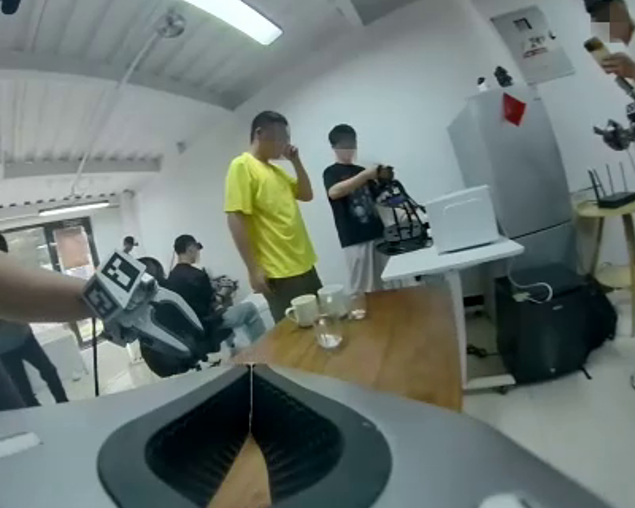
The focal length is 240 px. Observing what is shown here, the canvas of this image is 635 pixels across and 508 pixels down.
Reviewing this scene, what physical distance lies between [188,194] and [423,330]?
134.07 inches

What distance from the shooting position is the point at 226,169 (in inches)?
105.42

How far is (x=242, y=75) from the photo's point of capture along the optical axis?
213.5 cm

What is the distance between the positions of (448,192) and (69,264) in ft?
18.33

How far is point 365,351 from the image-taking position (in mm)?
573

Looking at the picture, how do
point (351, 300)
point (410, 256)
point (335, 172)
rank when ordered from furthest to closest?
1. point (335, 172)
2. point (410, 256)
3. point (351, 300)

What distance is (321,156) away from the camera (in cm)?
220.5

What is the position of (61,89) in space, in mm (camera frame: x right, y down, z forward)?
(-2092, -1457, 1025)

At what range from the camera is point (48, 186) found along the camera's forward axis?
211.1 centimetres

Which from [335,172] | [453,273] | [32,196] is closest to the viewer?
[453,273]

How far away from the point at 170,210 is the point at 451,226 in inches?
145.75

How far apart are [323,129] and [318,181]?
1.642ft

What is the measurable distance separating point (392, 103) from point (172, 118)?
96.54 inches

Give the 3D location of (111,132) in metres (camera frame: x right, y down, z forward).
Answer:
(-2.350, -1.474, 1.950)

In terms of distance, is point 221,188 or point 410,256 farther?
point 221,188

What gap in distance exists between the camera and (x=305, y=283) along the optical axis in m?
1.32

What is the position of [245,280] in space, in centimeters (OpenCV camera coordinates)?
(-89.8, 33.8, 291.4)

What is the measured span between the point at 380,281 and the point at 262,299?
3.803 feet

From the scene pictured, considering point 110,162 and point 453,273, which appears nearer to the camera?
point 453,273

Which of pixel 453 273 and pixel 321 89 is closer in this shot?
pixel 453 273

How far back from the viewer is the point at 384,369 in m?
0.48

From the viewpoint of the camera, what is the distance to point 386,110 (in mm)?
1883

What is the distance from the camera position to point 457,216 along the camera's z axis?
41.63 inches
